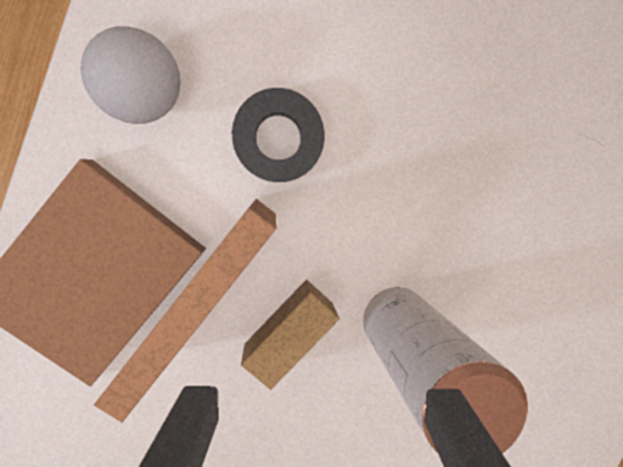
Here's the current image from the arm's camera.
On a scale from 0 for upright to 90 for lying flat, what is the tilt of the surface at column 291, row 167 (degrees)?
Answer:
90 deg
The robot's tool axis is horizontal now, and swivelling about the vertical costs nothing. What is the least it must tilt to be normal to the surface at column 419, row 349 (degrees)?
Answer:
0 deg
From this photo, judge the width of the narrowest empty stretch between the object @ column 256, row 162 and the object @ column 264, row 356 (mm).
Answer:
76 mm
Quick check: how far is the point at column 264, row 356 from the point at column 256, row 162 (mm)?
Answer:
135 mm
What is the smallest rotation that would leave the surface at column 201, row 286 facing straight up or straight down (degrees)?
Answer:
0 deg
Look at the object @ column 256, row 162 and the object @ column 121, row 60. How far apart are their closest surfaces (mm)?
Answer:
37 mm
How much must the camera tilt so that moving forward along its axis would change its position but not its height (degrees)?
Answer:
80 deg
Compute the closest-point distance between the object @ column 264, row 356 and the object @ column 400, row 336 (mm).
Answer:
26 mm
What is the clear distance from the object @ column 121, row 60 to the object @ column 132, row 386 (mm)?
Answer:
79 mm
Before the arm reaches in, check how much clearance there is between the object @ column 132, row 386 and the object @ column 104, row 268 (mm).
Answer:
6 mm
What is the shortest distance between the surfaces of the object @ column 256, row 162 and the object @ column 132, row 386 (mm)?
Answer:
15 mm
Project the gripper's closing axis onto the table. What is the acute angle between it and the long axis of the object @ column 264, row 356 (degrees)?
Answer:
47 deg
